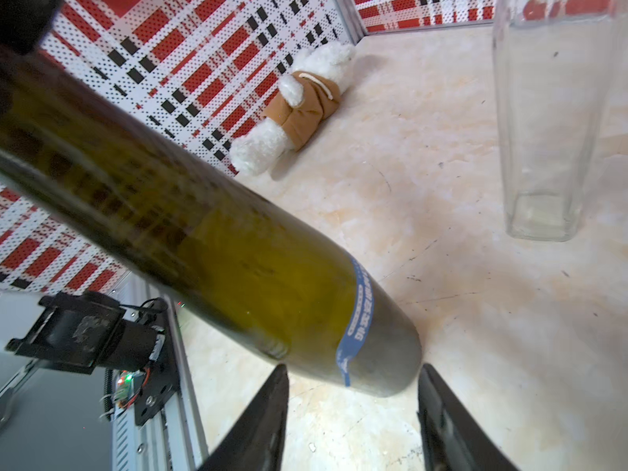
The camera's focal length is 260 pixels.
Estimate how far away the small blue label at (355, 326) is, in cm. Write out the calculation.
True size ≈ 7.1 cm
Edge pixels: (346, 386), (364, 268)
Apparent size = √((364 - 346)² + (386 - 268)²) = 119 px
Distance from the camera = focal length · true size / apparent size = 260 · 7.1 / 119 = 15.5 cm
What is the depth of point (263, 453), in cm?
7.4
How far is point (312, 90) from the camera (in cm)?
48.2
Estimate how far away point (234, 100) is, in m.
0.64
